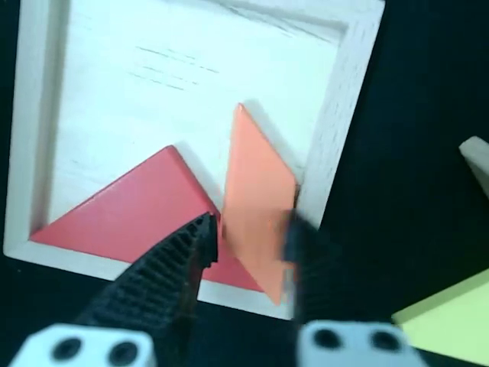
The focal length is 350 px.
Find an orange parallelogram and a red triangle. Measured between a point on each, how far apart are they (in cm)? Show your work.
Orange parallelogram: pixel (257, 202), depth ≈ 13.7 cm
Red triangle: pixel (130, 209), depth ≈ 14.2 cm
Difference in the image plane ≈ 5.2 cm
Depth difference = 14.2 − 13.7 = 0.5 cm
Straight-line distance = √(difference in the image plane² + depth difference²) = √(5.2² + 0.5²) = 5.2 cm
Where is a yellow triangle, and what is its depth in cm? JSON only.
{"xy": [450, 320], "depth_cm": 14.5}
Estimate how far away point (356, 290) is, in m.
0.091
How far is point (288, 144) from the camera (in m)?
0.137
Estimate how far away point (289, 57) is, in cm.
13.1
